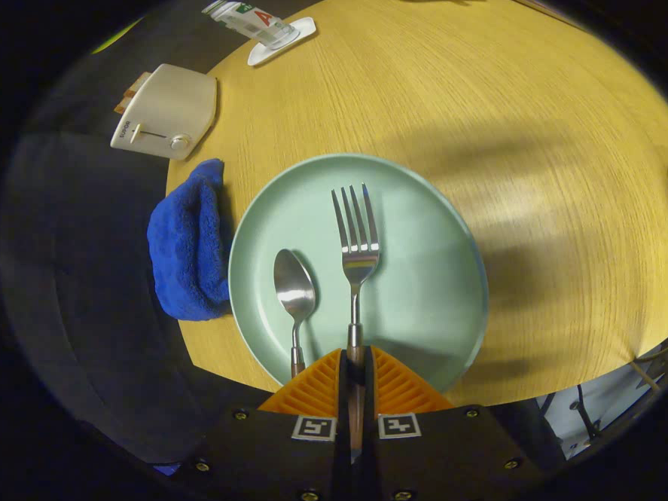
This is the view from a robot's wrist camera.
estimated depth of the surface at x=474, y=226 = 125 mm
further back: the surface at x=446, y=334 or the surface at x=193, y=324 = The surface at x=193, y=324
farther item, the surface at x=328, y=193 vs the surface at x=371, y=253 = The surface at x=328, y=193
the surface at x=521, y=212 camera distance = 108 mm
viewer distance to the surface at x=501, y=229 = 116 mm
